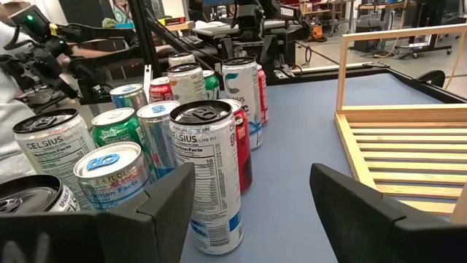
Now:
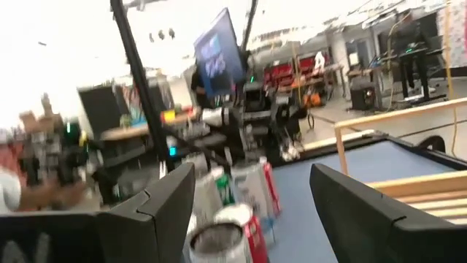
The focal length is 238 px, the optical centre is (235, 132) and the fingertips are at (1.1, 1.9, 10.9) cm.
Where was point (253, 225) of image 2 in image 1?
[240, 116]
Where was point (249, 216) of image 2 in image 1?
[237, 108]
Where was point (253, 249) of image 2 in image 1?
[237, 139]
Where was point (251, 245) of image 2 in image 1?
[236, 136]
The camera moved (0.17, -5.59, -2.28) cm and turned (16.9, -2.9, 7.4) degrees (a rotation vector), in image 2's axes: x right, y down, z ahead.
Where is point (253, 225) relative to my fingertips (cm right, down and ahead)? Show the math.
In image 1: (240, 116)
Lens distortion: small
Without the rotation = (240, 116) rotated by (-16.9, 2.9, -7.4) degrees = (255, 186)
Parallax in y = 186 - 225 = -39 px
Pixels from centre = 186 - 132 = 54 px
Depth = (focal length × move down - pixels from centre × move ahead) / parallax = (238 × (-5.59) - 54 × (-2.28)) / (-39) = (-1330.42 - (-123.12)) / (-39) = -1207.3 / (-39) = 31.0 cm
Right of the camera = (x - centre x) × depth / focal length = (253 - 235) × 31.0 / 238 = 2.3 cm
Down from the camera = (y - centre y) × depth / focal length = (225 - 132) × 31.0 / 238 = 12.1 cm
Offset = (right, down, depth) - fingertips = (2.3, 12.1, 31.0) - (1.1, 1.9, 10.9) = (1.2, 10.2, 20.1) cm
Is that point where the fingertips would close? no
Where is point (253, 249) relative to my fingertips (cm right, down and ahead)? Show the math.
In image 1: (237, 139)
Lens distortion: small
Without the rotation = (237, 139) rotated by (-16.9, 2.9, -7.4) degrees = (255, 211)
Parallax in y = 211 - 249 = -38 px
Pixels from centre = 211 - 132 = 79 px
Depth = (focal length × move down - pixels from centre × move ahead) / parallax = (238 × (-5.59) - 79 × (-2.28)) / (-38) = (-1330.42 - (-180.12)) / (-38) = -1150.3 / (-38) = 30.3 cm
Right of the camera = (x - centre x) × depth / focal length = (253 - 235) × 30.3 / 238 = 2.3 cm
Down from the camera = (y - centre y) × depth / focal length = (249 - 132) × 30.3 / 238 = 14.9 cm
Offset = (right, down, depth) - fingertips = (2.3, 14.9, 30.3) - (1.1, 1.9, 10.9) = (1.2, 13.0, 19.4) cm
Is that point where the fingertips would close? no
